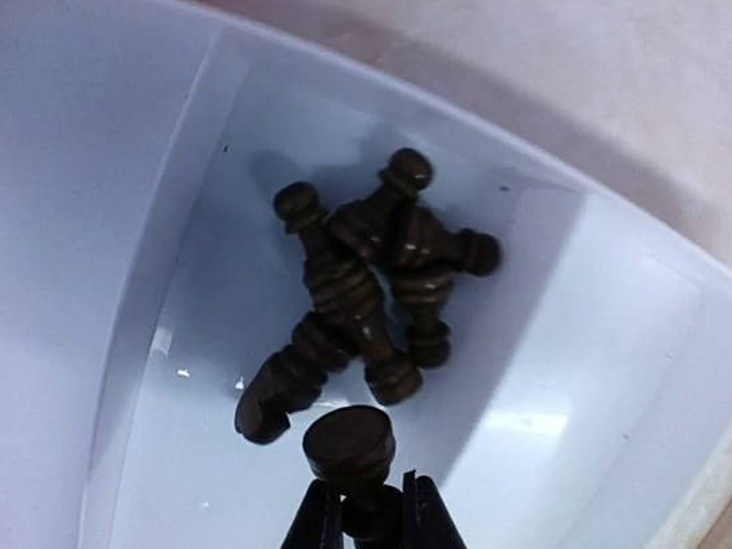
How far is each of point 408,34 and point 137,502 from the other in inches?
6.51

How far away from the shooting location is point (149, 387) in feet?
0.408

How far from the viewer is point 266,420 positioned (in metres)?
0.114

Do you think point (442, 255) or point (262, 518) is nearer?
point (442, 255)

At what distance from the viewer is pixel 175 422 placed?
128 millimetres

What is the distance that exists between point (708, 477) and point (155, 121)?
9.68 inches

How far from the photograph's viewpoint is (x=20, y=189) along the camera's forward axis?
10.9 centimetres

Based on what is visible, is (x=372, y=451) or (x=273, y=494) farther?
(x=273, y=494)

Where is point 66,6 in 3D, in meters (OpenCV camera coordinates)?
(-0.083, -0.074, 0.098)

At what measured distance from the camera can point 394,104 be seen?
0.342ft

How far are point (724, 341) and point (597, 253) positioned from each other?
52 mm

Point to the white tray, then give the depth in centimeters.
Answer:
(54,342), 11.9 centimeters

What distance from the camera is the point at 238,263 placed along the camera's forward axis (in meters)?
0.119

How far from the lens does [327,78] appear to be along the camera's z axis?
0.104 metres

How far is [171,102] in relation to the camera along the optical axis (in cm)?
10.8

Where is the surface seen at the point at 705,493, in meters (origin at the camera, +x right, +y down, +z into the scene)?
(0.153, 0.100, 0.160)

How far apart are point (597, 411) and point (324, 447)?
0.334ft

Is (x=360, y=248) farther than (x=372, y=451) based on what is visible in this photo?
Yes
